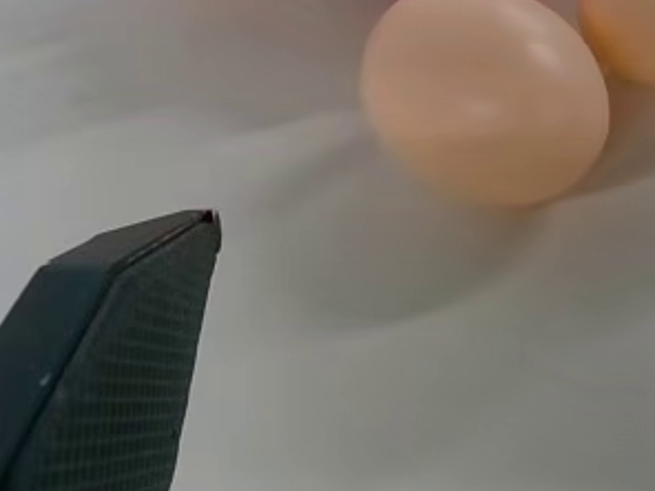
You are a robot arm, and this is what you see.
Q: Range to the surface at (85, 295)?
Options: 7.5 centimeters | 2.0 centimeters | 3.8 centimeters
A: 7.5 centimeters
Q: Please report the distance between the lens and the surface at (169, 366).
Options: 16.6 centimeters | 8.8 centimeters | 4.7 centimeters | 31.2 centimeters
A: 8.8 centimeters
Q: Is the gap between the camera and the surface at (640, 197) smaller than 33 centimeters?
Options: Yes | No
A: Yes
Q: I'm trying to figure out how much farther back the surface at (186, 228) is than the surface at (65, 379). Any idea?
Options: 1.4 centimeters | 2.7 centimeters | 5.2 centimeters
A: 2.7 centimeters
Q: The surface at (541, 18) is how far from the camera?
Options: 14.9 centimeters | 28.1 centimeters
A: 14.9 centimeters
Q: What's the straight distance from the surface at (169, 366) over to the surface at (186, 228)?
Options: 6.3 centimeters | 3.1 centimeters | 1.5 centimeters
A: 1.5 centimeters
Q: What's the camera's distance to the surface at (443, 43)?
Options: 15.1 centimeters | 23.7 centimeters | 58.6 centimeters | 37.3 centimeters
A: 15.1 centimeters
